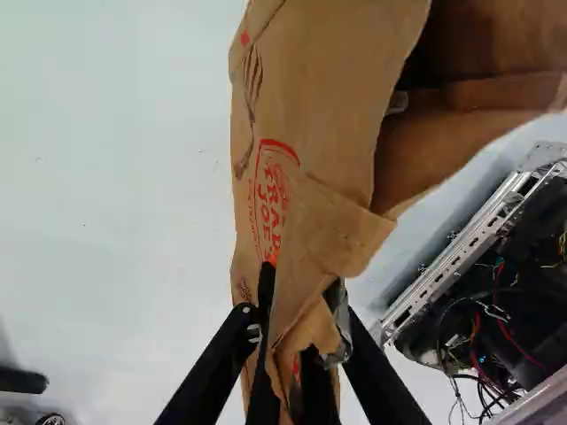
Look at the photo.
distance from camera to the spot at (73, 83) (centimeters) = 33.9
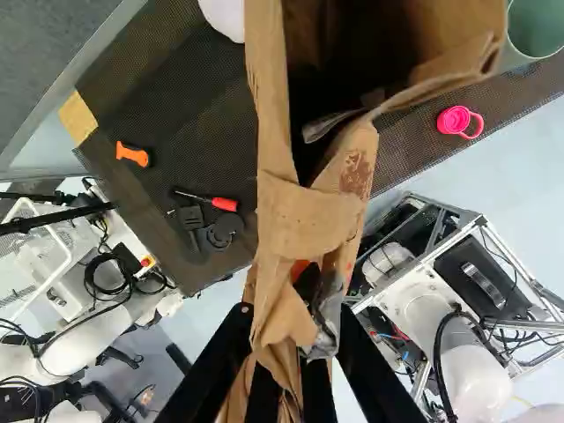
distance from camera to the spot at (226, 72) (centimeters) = 45.0
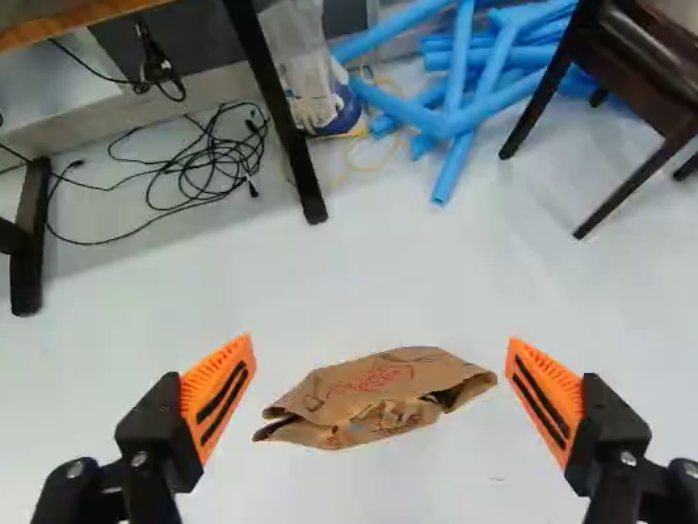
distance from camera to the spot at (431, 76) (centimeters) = 117.3
